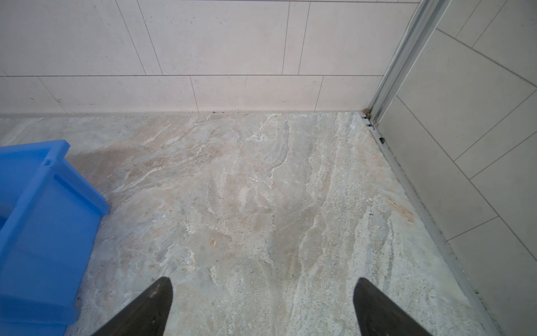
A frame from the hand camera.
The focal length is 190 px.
How much lateral travel brings the tool tip in line with the bin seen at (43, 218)? Use meters. A rough figure will do. Use a full sentence.
Answer: In the left-right direction, the bin is displaced from the claw by 0.24 m to the left.
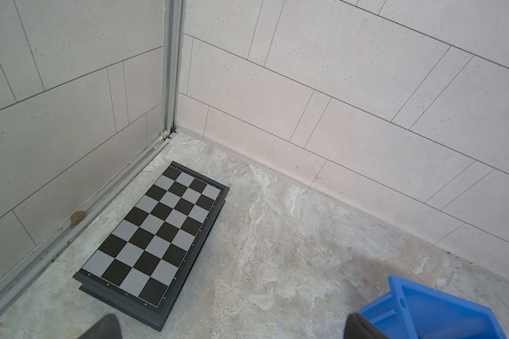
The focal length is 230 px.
How much lateral travel brings the tool tip in line with the chessboard seen at (154, 236)? Use meters. A rough figure will do. Use a full sentence.
Answer: In the left-right direction, the chessboard seen at (154, 236) is displaced from the claw by 0.12 m to the left.
